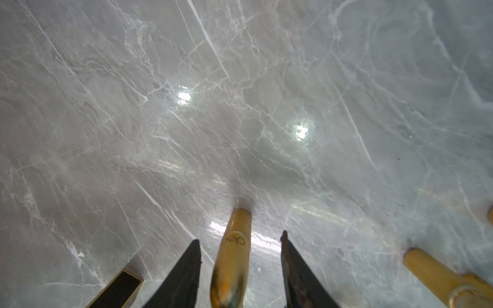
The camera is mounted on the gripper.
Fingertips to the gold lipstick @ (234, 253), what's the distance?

0.005 m.

